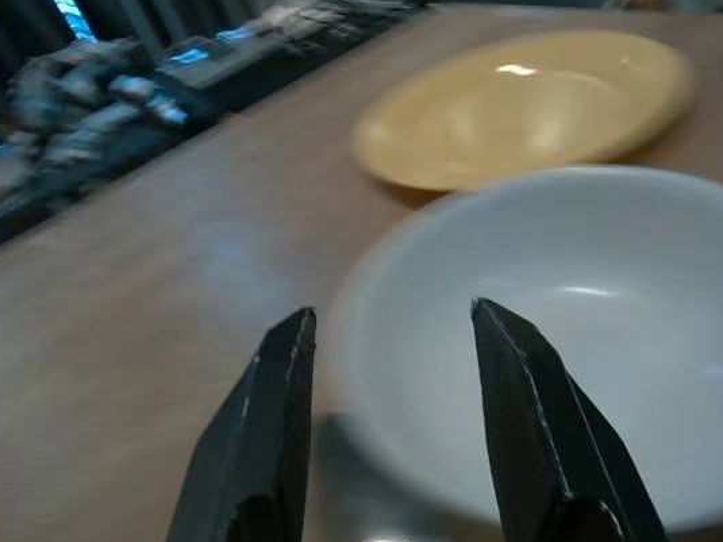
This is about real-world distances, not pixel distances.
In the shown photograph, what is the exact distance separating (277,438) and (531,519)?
0.035m

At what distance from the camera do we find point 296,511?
0.079 m

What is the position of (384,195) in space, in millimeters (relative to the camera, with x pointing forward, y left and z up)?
(354, -14, 49)

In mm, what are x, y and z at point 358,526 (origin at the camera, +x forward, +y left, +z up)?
(176, 1, -80)

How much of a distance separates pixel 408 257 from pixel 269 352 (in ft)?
0.477

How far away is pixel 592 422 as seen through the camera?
0.075 m

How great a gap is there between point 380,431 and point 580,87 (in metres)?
0.293

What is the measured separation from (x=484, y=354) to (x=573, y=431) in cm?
2.8

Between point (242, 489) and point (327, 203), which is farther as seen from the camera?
point (327, 203)

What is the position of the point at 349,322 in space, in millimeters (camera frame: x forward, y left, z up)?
(212, 5, -20)

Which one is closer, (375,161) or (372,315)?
(372,315)

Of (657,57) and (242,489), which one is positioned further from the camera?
(657,57)

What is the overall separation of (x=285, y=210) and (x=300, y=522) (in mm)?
316

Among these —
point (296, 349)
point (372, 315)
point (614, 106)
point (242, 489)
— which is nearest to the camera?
point (242, 489)

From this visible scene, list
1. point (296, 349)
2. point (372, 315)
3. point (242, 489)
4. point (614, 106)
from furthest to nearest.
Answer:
point (614, 106), point (372, 315), point (296, 349), point (242, 489)

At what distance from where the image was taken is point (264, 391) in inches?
3.18

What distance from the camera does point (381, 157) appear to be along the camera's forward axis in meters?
0.367

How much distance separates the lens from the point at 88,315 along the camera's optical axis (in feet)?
1.204

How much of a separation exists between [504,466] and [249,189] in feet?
1.233

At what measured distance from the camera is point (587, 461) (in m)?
0.070

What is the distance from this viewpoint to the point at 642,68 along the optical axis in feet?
1.131

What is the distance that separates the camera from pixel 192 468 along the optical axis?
2.89 inches

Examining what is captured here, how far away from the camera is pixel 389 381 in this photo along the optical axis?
0.643 feet
